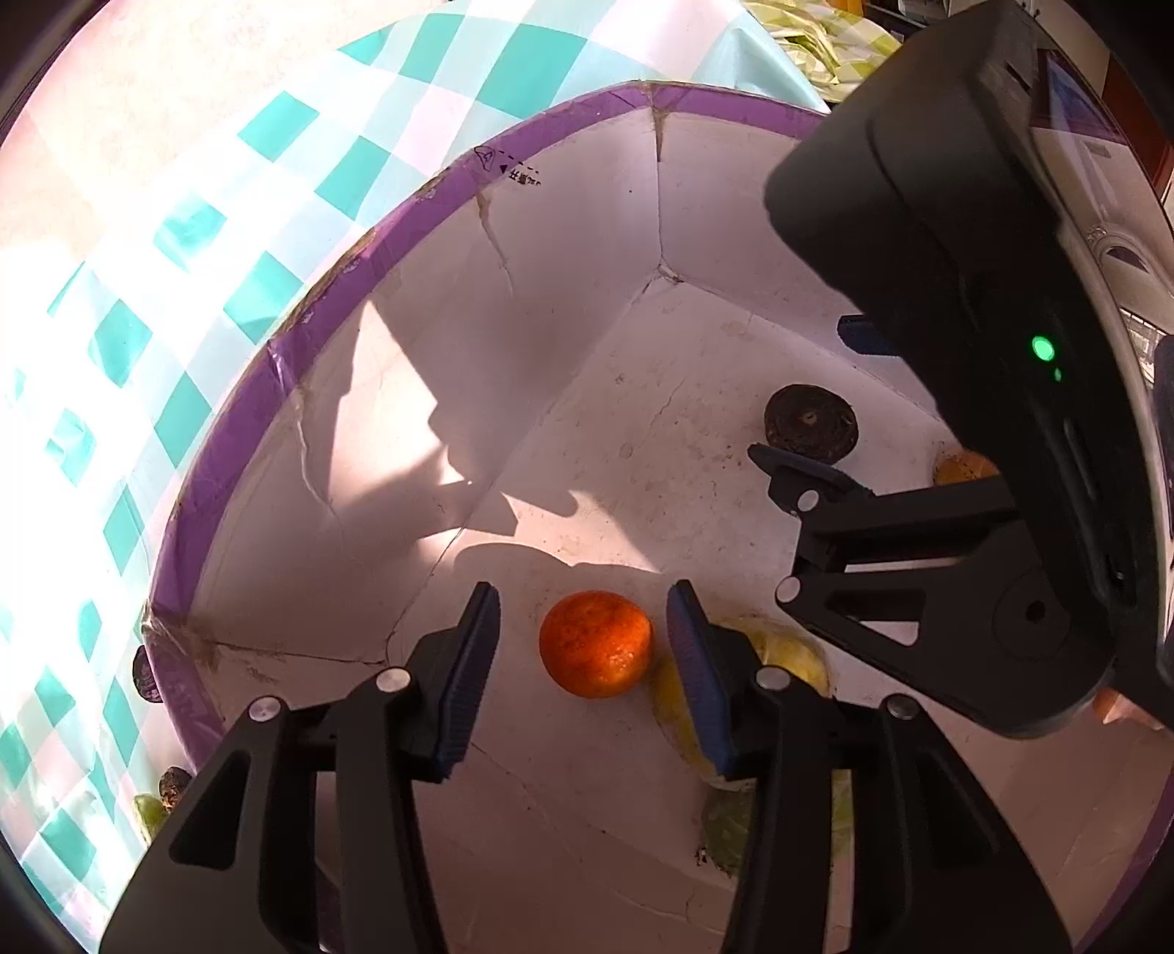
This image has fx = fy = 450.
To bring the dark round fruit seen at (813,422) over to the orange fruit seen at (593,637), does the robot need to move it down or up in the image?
Down.
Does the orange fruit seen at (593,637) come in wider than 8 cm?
No.
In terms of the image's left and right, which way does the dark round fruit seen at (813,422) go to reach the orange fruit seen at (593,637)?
Left.
